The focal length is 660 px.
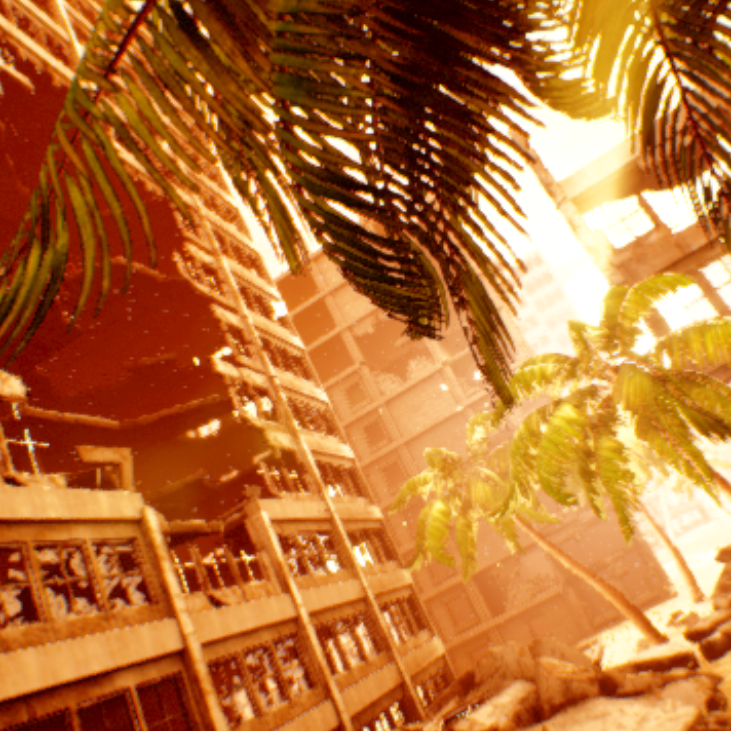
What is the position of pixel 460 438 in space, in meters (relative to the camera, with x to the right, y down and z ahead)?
(6.26, 4.73, 41.88)

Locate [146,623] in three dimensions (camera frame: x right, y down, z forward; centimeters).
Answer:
(-438, 524, 1357)

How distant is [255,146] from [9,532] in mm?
10879

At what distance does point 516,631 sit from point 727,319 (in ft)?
104

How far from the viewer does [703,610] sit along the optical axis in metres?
22.0

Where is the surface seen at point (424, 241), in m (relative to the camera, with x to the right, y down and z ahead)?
(0.35, -0.72, 3.82)

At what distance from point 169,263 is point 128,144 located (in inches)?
1245

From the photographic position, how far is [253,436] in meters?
31.5

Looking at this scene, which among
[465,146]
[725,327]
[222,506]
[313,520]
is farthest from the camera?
[222,506]

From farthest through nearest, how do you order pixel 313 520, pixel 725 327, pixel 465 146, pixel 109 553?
pixel 313 520 > pixel 109 553 > pixel 725 327 > pixel 465 146

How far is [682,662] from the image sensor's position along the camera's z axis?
16.5 metres

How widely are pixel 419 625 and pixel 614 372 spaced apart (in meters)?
18.0

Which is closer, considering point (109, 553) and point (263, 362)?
point (109, 553)

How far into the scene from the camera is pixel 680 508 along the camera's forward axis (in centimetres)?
7714

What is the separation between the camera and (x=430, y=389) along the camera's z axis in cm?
4343

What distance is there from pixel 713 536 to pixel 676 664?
58381 millimetres

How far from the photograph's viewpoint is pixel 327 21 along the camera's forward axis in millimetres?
2262

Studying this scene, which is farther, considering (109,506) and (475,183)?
(109,506)

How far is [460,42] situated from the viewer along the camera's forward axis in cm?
334

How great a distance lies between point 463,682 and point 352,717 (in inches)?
143

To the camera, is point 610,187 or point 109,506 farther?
point 610,187

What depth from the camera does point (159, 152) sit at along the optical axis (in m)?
2.39

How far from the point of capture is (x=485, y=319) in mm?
3727
